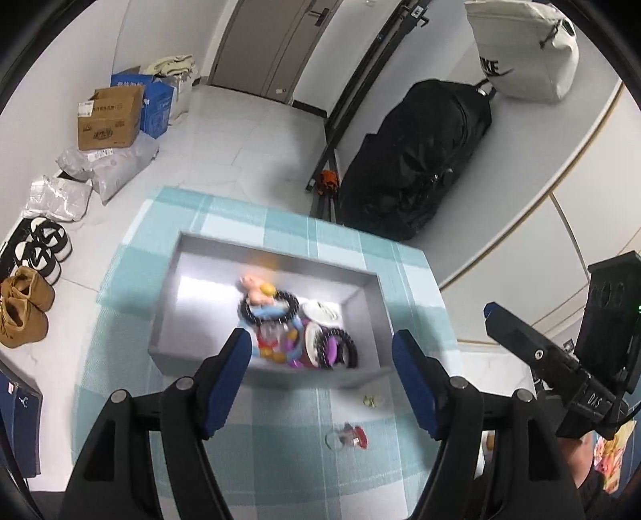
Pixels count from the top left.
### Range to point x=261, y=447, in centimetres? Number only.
15.3

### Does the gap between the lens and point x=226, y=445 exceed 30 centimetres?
no

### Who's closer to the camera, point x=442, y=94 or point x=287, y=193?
point x=442, y=94

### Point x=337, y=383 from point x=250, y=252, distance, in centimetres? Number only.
13.0

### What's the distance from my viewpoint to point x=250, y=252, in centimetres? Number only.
19.5

